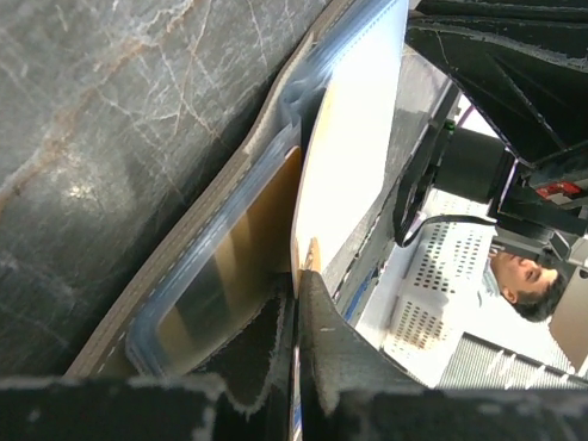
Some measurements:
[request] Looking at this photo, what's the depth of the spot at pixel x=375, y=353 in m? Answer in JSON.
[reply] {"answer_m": 0.087}
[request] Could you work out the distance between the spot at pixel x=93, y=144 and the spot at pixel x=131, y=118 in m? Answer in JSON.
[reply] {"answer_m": 0.008}
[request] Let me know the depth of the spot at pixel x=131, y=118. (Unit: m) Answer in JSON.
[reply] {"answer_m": 0.080}
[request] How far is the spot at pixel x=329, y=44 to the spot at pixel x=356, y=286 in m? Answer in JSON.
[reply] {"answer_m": 0.263}
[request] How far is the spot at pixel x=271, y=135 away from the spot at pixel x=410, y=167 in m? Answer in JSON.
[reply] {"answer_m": 0.319}
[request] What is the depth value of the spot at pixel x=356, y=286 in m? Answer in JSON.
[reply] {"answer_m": 0.374}
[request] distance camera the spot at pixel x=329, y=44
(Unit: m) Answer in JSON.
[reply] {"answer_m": 0.130}
